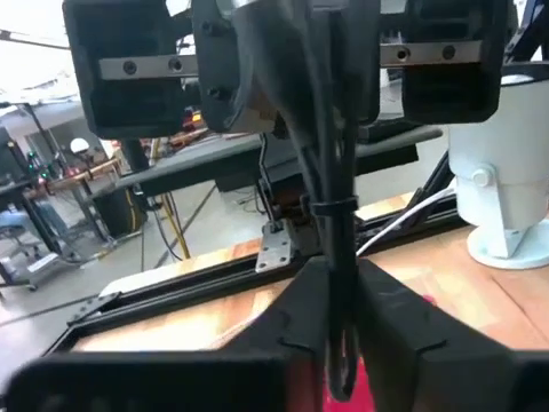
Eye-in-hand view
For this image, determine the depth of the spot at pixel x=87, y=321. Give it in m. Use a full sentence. In this image, the depth of the spot at pixel x=87, y=321 is roughly 0.565 meters.
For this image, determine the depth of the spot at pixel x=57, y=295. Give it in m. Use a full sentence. In this image, the depth of the spot at pixel x=57, y=295 is roughly 3.167 meters.
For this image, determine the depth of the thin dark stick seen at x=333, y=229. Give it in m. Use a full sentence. In this image, the depth of the thin dark stick seen at x=333, y=229 is roughly 0.090 meters.
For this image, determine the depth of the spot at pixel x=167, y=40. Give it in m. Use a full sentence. In this image, the depth of the spot at pixel x=167, y=40 is roughly 0.167 meters.
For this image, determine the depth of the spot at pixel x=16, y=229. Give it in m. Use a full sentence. In this image, the depth of the spot at pixel x=16, y=229 is roughly 3.665 meters.
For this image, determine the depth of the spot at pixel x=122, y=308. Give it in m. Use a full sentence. In this image, the depth of the spot at pixel x=122, y=308 is roughly 0.565 meters.
